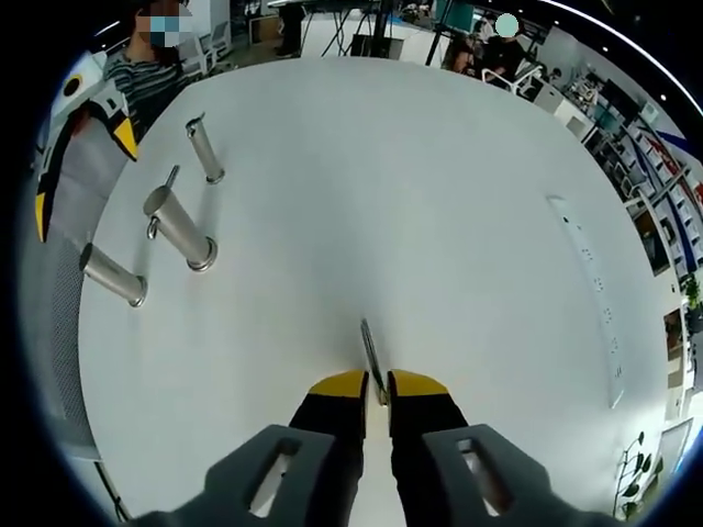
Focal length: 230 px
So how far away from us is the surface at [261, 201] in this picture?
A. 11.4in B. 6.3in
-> B
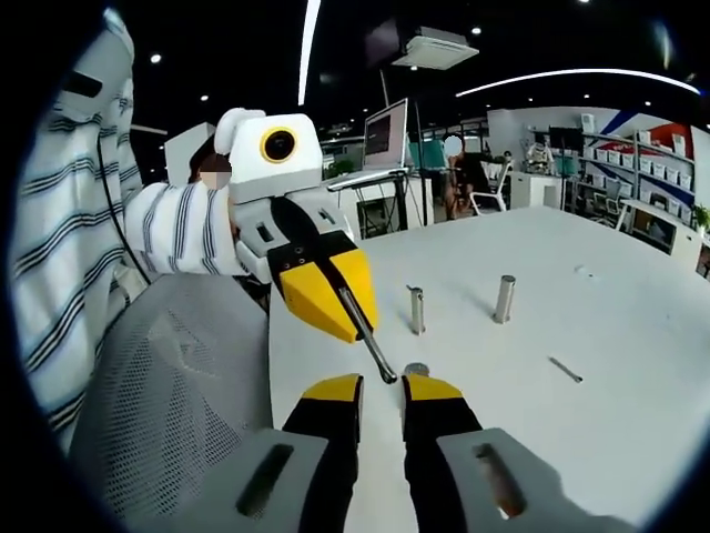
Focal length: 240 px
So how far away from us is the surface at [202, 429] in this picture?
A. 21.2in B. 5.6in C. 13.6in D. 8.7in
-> B
